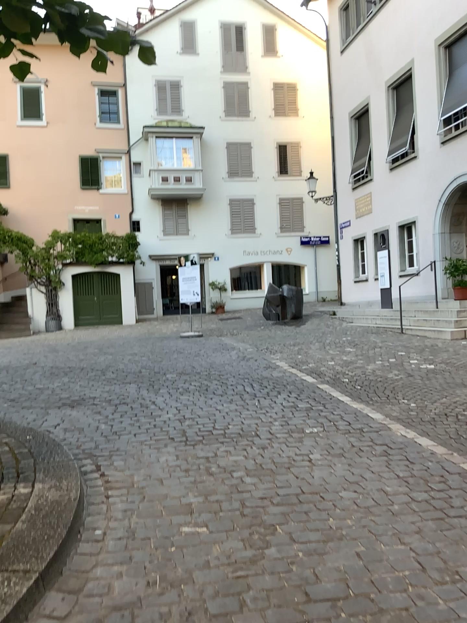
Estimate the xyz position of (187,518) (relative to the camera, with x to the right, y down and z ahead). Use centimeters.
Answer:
(-26, 121, 292)

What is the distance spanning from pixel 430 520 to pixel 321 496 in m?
0.65

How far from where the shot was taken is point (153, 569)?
2.40 metres

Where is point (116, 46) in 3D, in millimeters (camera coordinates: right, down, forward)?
(-726, -1621, 3246)

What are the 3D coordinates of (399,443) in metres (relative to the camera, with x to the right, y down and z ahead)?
(1.40, 1.16, 4.34)

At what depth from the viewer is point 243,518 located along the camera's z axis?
2932mm

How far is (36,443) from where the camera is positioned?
4035mm

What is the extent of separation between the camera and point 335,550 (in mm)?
2602

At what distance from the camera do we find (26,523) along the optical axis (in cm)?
265

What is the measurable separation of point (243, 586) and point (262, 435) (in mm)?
2245

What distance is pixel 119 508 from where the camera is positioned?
119 inches

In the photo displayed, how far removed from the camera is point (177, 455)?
13.2 ft

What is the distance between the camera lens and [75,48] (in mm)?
3039

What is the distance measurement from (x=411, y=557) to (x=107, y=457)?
2306 mm

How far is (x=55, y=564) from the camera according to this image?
2.38 meters
